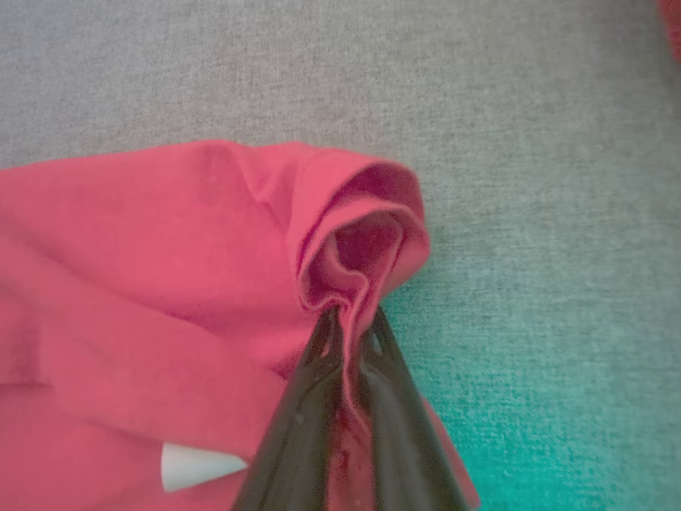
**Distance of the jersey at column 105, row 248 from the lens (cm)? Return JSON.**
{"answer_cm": 12.0}

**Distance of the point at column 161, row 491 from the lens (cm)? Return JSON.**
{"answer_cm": 9.4}

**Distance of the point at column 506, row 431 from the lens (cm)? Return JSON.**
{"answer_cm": 8.8}

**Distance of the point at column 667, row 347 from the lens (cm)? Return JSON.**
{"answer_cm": 8.6}

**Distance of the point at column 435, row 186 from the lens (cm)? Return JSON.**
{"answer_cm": 10.9}

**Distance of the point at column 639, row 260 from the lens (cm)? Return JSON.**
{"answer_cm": 9.3}

